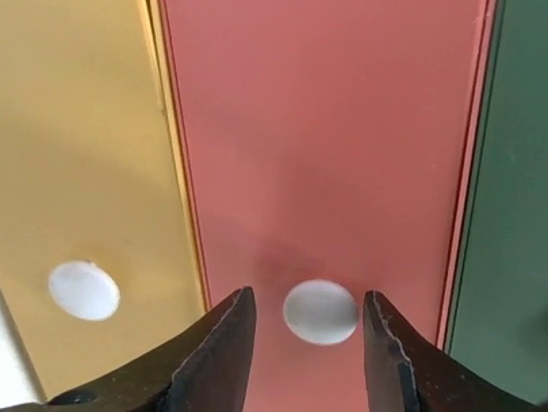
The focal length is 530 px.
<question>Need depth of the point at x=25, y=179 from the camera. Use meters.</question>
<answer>Estimated at 0.157 meters.</answer>
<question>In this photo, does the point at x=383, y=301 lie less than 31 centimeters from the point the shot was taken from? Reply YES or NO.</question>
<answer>YES</answer>
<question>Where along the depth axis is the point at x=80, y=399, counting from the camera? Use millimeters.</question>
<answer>Approximately 74 millimeters.</answer>
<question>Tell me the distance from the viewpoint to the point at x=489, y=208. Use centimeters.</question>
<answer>It's 12.5 centimeters away.</answer>
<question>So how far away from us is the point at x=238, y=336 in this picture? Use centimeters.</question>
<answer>The depth is 12.4 centimeters.</answer>
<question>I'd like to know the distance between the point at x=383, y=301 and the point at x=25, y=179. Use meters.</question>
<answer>Roughly 0.106 meters.</answer>
